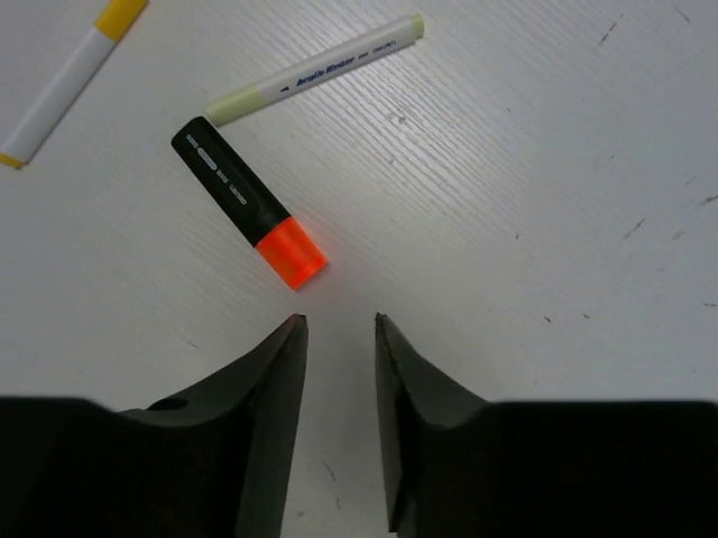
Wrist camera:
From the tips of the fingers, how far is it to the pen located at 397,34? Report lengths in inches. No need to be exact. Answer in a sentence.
Measured at the fingertips, my distance to the pen located at 397,34 is 7 in.
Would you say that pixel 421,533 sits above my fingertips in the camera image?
No.
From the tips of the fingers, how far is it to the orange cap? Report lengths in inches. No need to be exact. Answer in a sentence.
Measured at the fingertips, my distance to the orange cap is 4 in.
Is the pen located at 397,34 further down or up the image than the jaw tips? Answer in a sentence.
The pen located at 397,34 is further up in the image.
